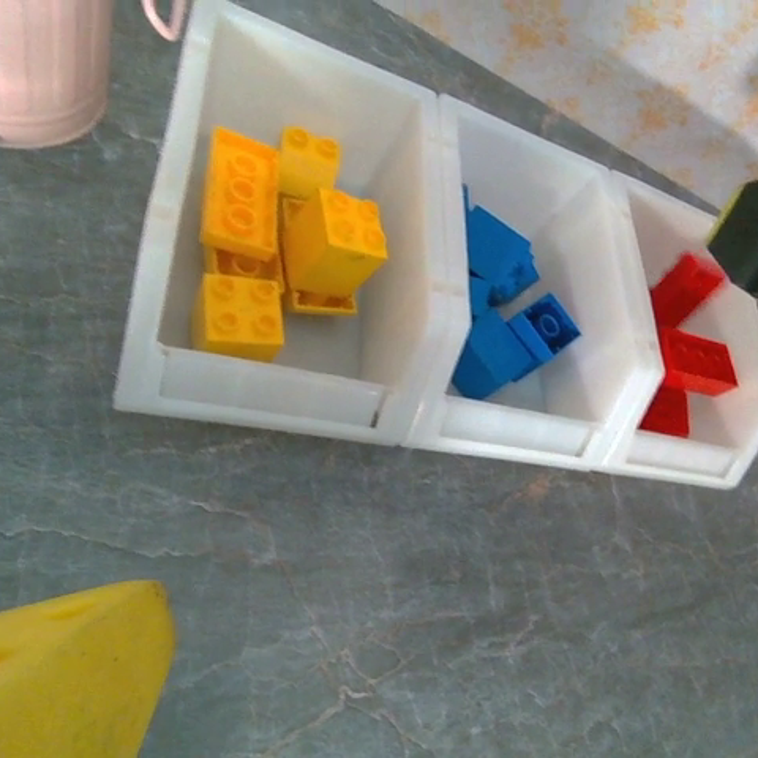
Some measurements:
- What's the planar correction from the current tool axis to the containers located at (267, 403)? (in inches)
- left by 3.4 in / down by 1.9 in
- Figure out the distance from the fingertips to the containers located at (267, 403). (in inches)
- 7.3 in
